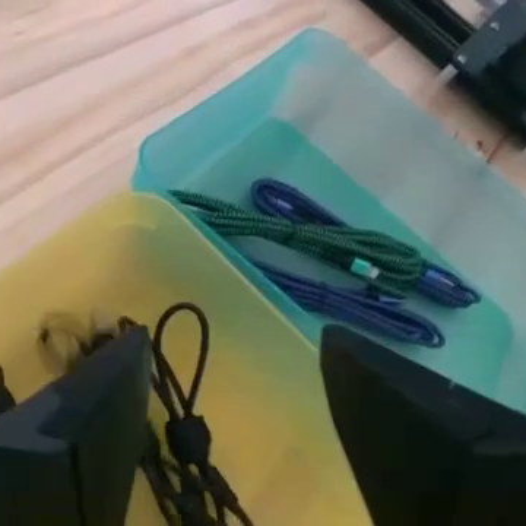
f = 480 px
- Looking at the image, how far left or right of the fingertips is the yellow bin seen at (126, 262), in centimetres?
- Left by 4.4 centimetres
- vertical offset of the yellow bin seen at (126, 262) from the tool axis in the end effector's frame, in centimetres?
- Down by 2.0 centimetres
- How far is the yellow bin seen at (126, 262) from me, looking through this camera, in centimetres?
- 22.8 centimetres
